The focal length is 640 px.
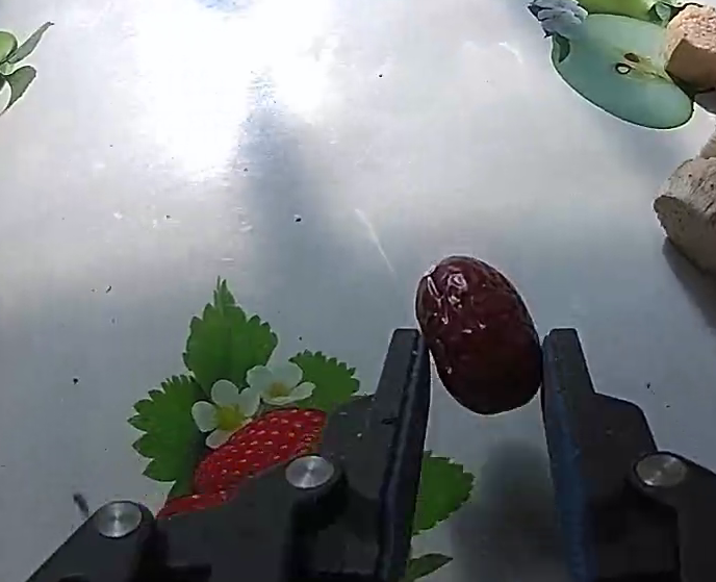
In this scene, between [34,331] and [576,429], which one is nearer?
[576,429]

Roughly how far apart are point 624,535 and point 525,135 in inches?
5.46

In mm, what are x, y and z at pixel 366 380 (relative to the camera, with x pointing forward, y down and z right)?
(154, 22, 2)

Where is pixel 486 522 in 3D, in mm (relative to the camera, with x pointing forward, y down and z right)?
(137, 53, 27)

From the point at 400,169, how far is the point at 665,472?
12.4 centimetres

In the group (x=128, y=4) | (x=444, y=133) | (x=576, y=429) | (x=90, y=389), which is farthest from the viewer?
(x=128, y=4)

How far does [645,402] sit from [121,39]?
210 mm

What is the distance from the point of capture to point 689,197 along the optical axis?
0.469ft

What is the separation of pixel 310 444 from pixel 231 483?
21mm

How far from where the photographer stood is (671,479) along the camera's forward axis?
7.3 centimetres

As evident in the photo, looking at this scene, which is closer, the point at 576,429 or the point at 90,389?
the point at 576,429

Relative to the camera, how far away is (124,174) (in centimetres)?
18.5

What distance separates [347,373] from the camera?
6.09 inches

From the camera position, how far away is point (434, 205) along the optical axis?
17.4cm

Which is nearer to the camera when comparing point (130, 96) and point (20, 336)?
point (20, 336)

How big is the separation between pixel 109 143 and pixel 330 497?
0.500 ft

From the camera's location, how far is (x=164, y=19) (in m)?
0.217

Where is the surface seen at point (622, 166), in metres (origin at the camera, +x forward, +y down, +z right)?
(0.176, -0.036, 0.078)

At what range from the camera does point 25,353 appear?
6.36 inches

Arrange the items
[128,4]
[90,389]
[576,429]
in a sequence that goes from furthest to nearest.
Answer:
1. [128,4]
2. [90,389]
3. [576,429]

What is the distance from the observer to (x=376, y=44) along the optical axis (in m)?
0.204

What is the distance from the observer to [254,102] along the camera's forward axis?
0.637 ft

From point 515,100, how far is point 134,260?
0.125 metres
